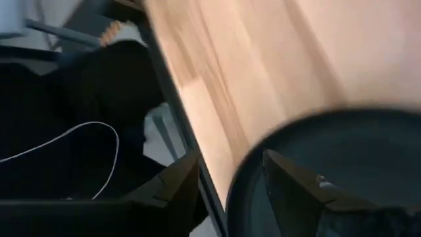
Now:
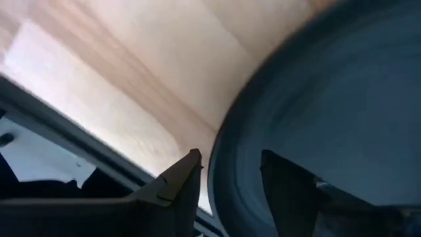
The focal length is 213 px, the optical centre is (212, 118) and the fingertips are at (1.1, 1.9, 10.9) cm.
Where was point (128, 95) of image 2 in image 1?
[221, 122]
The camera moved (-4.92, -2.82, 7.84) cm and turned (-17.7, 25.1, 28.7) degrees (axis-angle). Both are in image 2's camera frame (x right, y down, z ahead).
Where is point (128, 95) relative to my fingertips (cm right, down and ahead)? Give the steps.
In image 1: (221, 122)
Lens distortion: small
Without the rotation = (221, 122) rotated by (17.7, -25.1, -28.7) degrees = (108, 74)
Shift in y = 74 - 95 = -21 px
Pixels from centre = 74 - 118 = -44 px
Depth = (focal length * move down - pixels from centre * move ahead) / shift = (213 * (-2.82) - (-44) * 7.84) / (-21) = (-600.66 - (-344.96)) / (-21) = -255.7 / (-21) = 12.2 cm
Right of the camera = (x - centre x) * depth / focal length = (128 - 212) * 12.2 / 213 = -4.8 cm
Down from the camera = (y - centre y) * depth / focal length = (95 - 118) * 12.2 / 213 = -1.3 cm
Offset = (right, down, depth) - fingertips = (-4.8, -1.3, 12.2) - (1.1, 1.9, 10.9) = (-5.9, -3.2, 1.3) cm
Is that point where the fingertips would close? no
